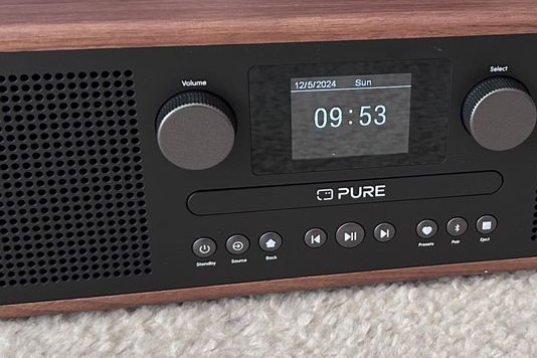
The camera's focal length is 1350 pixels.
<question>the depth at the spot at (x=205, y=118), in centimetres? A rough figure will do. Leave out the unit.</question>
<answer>56</answer>
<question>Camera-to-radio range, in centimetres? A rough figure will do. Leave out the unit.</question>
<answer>57</answer>
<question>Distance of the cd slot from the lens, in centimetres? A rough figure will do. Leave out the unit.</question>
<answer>60</answer>
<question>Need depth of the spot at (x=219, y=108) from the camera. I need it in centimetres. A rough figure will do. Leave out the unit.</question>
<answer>56</answer>
